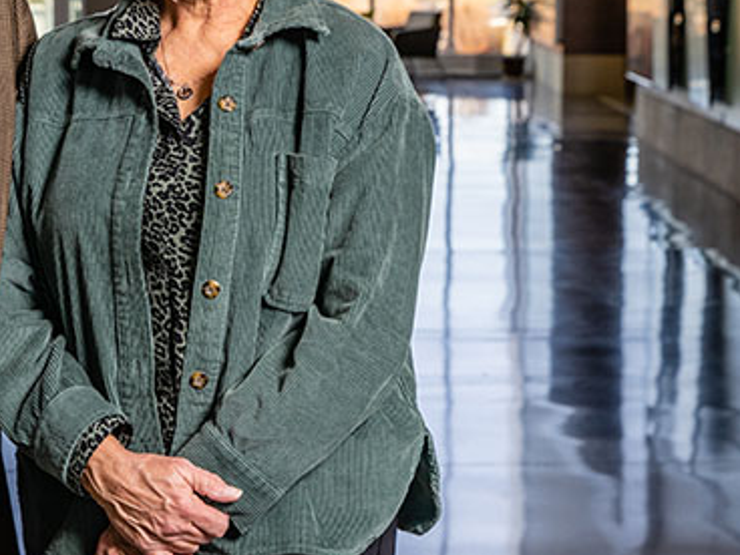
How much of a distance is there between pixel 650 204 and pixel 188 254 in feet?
31.6

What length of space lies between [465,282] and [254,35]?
651 centimetres

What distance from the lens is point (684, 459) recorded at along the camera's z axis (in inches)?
221

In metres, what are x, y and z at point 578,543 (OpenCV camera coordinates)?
(0.52, 0.66, 4.76)

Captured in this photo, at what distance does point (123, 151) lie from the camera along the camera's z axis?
2098 mm

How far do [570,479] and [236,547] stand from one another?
3386 millimetres

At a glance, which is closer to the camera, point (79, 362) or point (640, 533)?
point (79, 362)

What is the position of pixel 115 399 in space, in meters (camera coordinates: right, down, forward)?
(-0.28, 0.13, 2.08)

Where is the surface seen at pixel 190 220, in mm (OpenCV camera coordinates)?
(-200, -64, 2079)

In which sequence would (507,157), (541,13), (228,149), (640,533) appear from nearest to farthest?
(228,149) → (640,533) → (507,157) → (541,13)

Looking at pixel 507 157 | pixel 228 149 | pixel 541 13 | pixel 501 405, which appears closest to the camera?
pixel 228 149

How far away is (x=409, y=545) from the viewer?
185 inches

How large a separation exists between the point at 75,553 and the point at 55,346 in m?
0.24

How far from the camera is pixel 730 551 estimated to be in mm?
4722

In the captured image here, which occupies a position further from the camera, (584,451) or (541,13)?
(541,13)

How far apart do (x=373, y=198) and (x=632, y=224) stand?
340 inches

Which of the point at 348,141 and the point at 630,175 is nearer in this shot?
the point at 348,141

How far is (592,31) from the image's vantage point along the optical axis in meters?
20.5

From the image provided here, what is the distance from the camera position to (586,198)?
11.7 metres

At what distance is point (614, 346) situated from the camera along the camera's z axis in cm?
724

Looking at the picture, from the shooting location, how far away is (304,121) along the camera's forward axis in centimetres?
206

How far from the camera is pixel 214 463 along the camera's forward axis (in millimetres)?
2016

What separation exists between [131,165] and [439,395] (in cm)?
440
